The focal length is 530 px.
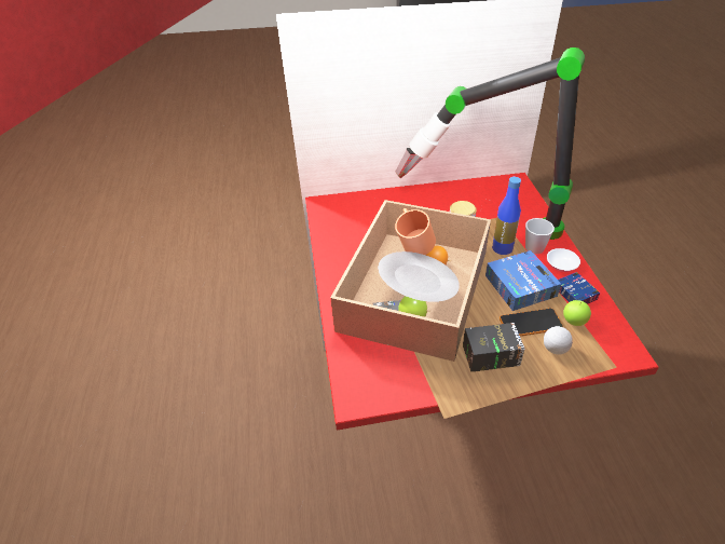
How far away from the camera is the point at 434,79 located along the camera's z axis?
1.522 metres

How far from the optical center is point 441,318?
132.2 cm

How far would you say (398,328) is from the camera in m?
1.218

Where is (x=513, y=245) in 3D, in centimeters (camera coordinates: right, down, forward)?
(42.4, -7.4, 147.8)

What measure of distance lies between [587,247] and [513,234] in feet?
4.702

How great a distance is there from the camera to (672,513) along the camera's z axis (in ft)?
5.576

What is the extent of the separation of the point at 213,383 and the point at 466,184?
4.145 feet

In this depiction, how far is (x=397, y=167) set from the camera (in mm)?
1631

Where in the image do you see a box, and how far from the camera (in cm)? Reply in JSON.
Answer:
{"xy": [492, 347], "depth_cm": 117.4}

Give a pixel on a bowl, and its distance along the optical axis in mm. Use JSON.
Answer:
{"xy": [563, 259], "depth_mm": 1460}

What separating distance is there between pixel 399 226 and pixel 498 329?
0.379 meters

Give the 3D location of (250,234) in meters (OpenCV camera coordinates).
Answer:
(-0.584, -0.196, 2.850)

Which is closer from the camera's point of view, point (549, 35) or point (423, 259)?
point (423, 259)

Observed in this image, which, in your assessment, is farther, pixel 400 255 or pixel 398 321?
pixel 400 255

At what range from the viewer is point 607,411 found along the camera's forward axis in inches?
78.07

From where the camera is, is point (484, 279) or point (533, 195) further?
point (533, 195)

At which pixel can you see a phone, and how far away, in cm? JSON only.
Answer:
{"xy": [533, 321], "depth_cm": 129.6}

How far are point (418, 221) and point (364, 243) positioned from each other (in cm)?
16.2

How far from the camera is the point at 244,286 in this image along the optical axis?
2.566 meters

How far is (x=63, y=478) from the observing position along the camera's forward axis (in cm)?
190.8
